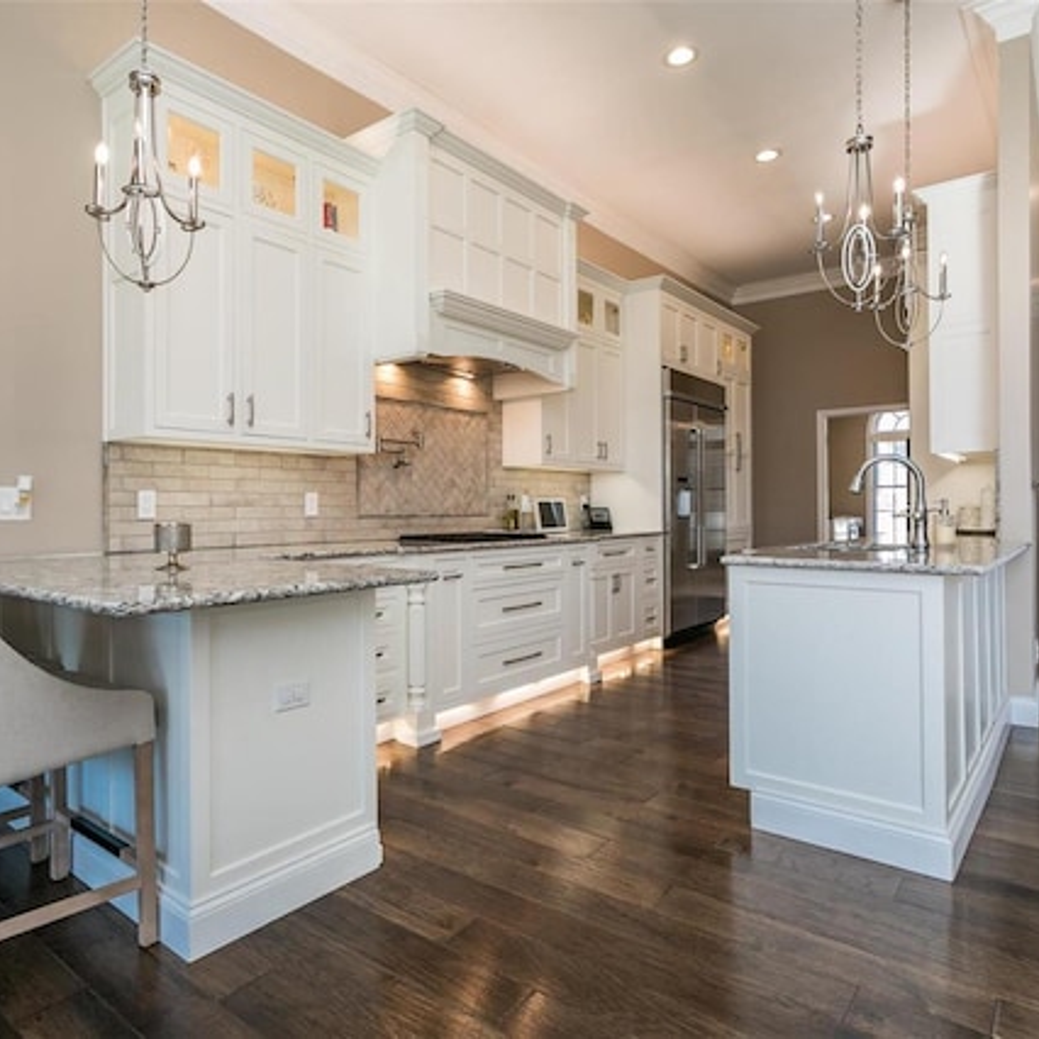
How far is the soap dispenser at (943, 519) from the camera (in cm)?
428.5
